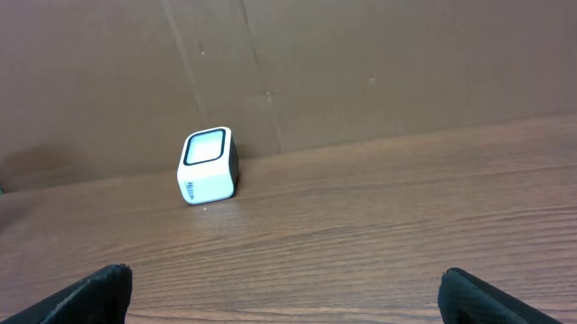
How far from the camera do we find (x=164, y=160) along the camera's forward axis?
0.73 m

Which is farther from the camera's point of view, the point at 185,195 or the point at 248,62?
the point at 248,62

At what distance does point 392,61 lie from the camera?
0.54m

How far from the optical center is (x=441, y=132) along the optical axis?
1.874 ft

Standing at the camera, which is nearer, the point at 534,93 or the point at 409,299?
the point at 409,299

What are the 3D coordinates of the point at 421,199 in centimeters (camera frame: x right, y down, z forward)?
(17.1, 4.8, 41.4)

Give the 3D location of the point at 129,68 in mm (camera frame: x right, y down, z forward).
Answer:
(-315, -187, 638)

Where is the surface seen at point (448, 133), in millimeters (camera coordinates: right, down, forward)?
(280, -50, 565)

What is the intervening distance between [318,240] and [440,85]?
1.153 feet

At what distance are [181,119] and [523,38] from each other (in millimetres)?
618

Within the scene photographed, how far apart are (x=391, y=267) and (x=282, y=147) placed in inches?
14.80

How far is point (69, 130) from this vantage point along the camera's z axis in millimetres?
741

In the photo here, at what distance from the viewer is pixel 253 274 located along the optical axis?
363 mm

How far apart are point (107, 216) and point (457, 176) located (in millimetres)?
584

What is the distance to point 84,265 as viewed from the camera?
45.6 cm

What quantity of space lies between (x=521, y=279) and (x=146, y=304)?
37.6 centimetres

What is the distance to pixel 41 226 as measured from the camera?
2.007 feet

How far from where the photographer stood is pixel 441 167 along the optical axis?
18.53 inches

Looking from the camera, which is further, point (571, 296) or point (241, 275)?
point (241, 275)

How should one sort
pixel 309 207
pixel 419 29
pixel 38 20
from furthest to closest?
pixel 38 20 → pixel 419 29 → pixel 309 207

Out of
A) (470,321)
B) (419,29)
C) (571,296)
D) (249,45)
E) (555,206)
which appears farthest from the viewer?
(249,45)

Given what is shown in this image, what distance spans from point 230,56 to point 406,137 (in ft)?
1.16

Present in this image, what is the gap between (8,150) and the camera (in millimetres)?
806
